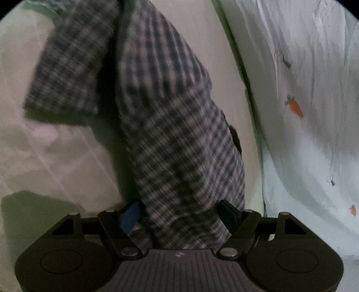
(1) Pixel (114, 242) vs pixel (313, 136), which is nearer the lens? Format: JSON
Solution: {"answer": "pixel (114, 242)"}
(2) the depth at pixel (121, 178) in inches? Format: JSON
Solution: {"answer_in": 6.4}
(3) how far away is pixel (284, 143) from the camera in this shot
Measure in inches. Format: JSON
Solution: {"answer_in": 17.8}
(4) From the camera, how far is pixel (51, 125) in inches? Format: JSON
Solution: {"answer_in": 4.2}
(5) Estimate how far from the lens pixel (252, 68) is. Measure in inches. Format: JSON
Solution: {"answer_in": 14.7}
